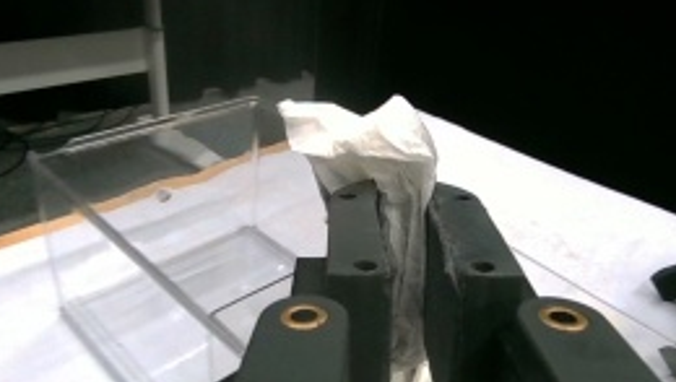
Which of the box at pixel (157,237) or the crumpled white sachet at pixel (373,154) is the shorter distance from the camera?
The crumpled white sachet, by the look of it.
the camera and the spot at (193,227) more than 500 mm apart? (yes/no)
no
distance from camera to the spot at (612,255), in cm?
The depth is 46.7 cm.
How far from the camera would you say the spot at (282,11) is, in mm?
Estimated at 2484 mm.
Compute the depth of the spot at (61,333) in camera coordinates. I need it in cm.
Around 33.6 cm.
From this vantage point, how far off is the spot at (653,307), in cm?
It's roughly 41.5 cm from the lens.
